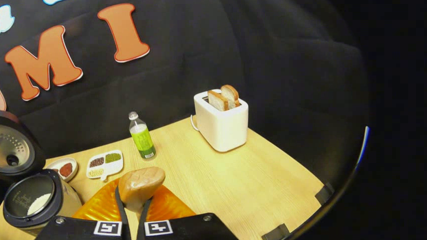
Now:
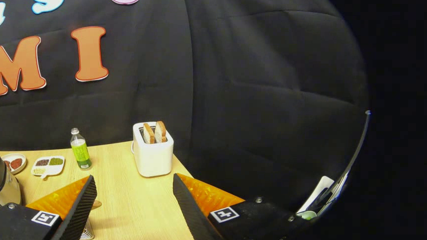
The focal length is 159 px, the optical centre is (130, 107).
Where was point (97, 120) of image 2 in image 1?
[149, 101]
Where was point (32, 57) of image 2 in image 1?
[60, 48]
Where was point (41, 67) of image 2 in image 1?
[72, 56]
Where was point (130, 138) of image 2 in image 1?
[190, 113]
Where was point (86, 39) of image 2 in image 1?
[116, 17]
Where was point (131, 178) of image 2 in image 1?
[208, 158]
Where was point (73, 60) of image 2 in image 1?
[107, 42]
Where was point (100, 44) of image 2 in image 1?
[132, 20]
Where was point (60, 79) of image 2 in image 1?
[98, 65]
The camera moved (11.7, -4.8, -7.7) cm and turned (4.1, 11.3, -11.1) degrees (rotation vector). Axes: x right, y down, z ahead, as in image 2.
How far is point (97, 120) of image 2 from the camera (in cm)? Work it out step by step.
Same point in image 1: (149, 101)
Lens distortion: small
With the camera's turn undone = (149, 101) rotated by (-4.1, -11.3, 11.1) degrees = (117, 113)
Disparity in x = 117 - 97 = 20 px
Pixels from centre = 117 - 130 = -13 px
Depth = (focal length * move right - pixels from centre * move ahead) / disparity = (159 * 11.7 - (-13) * (-7.7)) / 20 = (1860.3 - 100.1) / 20 = 1760.2 / 20 = 88.0 cm
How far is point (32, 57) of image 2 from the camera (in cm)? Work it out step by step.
Same point in image 1: (60, 48)
Lens distortion: too large to triangulate
Depth by eye: about 68.3 cm
